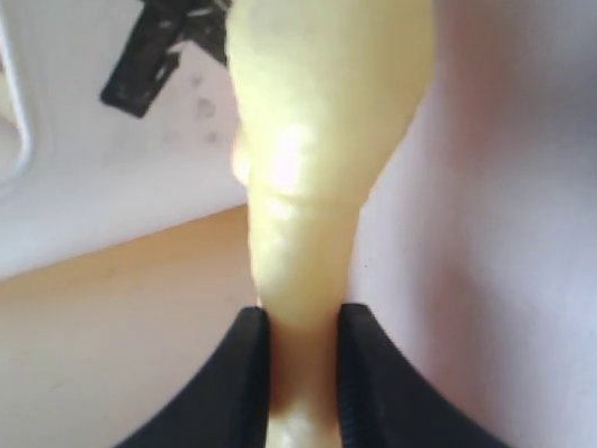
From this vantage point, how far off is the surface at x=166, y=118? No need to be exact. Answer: about 12 centimeters
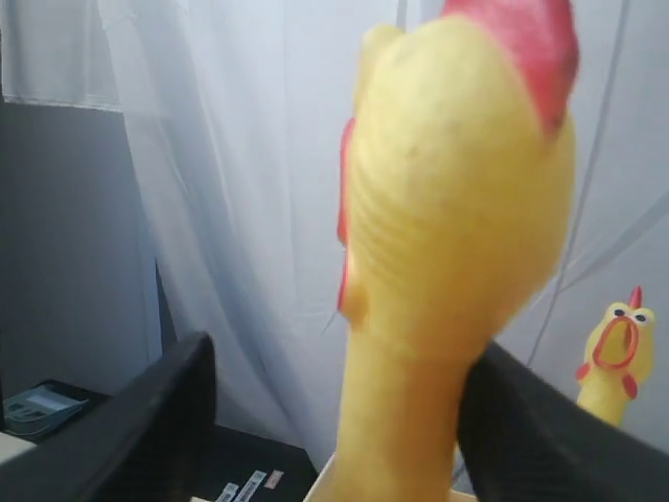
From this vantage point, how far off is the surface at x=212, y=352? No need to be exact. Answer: about 12 centimeters
